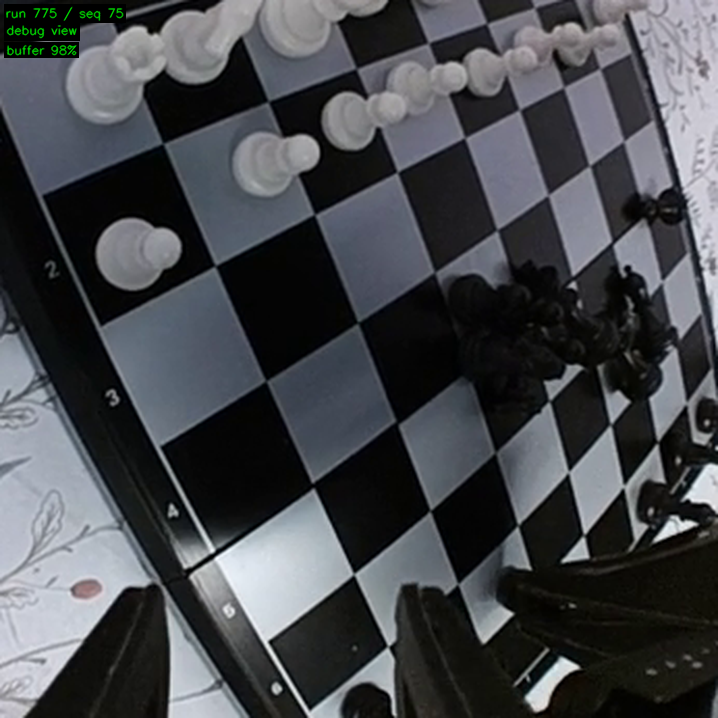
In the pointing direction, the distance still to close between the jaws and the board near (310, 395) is 8.5 cm.
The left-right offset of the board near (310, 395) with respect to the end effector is 0.7 cm to the right.
